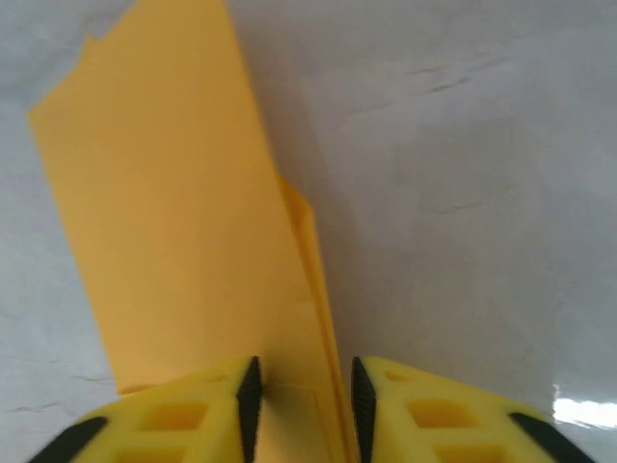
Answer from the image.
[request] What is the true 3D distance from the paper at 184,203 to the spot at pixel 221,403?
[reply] The distance is about 0.061 m.
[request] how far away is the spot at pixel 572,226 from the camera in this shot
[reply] It's 0.080 m away.
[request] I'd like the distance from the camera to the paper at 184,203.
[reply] That's 0.110 m.
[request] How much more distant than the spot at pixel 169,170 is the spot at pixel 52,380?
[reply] About 0.036 m further away.
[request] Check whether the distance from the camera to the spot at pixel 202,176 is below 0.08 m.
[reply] nope
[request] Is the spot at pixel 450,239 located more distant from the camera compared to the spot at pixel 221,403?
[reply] yep
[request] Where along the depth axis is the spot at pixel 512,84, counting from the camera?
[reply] Around 0.080 m.
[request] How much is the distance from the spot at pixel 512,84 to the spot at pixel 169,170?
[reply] Roughly 0.090 m in a straight line.
